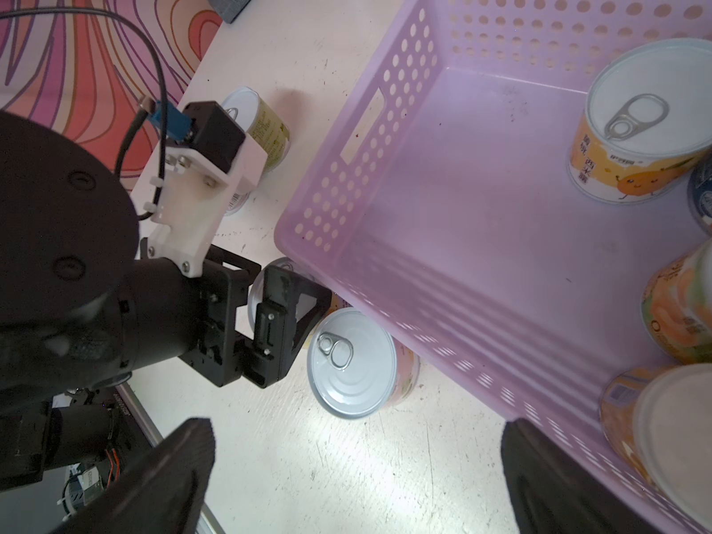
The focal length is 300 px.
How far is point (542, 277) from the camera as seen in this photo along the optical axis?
237mm

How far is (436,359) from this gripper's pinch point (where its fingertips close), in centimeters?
9.5

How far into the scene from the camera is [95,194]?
94 mm

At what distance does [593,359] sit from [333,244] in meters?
0.235

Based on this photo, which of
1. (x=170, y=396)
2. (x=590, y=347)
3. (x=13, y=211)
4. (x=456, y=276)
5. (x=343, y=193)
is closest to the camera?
(x=13, y=211)

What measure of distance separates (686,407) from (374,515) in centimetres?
22.2

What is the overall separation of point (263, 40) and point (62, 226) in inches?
21.38

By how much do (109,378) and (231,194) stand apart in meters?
0.113

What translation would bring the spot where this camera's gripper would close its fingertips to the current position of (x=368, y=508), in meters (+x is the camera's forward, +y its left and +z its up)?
(0.157, -0.008, -0.139)

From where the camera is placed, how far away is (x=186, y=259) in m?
0.179

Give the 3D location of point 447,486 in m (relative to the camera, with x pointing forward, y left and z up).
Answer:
(0.231, -0.071, -0.159)

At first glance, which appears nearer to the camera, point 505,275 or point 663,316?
point 663,316

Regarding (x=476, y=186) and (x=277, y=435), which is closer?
(x=476, y=186)

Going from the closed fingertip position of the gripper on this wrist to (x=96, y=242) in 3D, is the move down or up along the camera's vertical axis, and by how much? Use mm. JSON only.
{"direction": "up", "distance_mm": 57}

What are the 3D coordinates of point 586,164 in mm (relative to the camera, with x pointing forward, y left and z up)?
(217, -171, 70)

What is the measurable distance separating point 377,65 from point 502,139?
132 mm

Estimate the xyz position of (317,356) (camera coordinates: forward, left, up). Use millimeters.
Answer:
(241, 31, -67)

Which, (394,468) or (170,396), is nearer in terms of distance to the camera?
(394,468)

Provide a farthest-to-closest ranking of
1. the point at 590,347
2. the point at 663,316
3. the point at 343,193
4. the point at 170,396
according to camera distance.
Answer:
1. the point at 170,396
2. the point at 343,193
3. the point at 590,347
4. the point at 663,316

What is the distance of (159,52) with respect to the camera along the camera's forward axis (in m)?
0.563

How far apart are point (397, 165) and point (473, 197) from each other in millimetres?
90

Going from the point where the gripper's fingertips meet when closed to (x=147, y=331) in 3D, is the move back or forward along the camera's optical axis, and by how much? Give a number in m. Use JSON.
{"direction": "forward", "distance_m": 0.066}

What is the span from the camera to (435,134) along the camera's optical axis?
0.313 meters

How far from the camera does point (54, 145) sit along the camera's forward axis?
0.297 feet

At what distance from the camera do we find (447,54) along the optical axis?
0.309m

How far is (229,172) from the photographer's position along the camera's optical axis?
192 millimetres

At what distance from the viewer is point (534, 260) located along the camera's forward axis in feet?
0.797
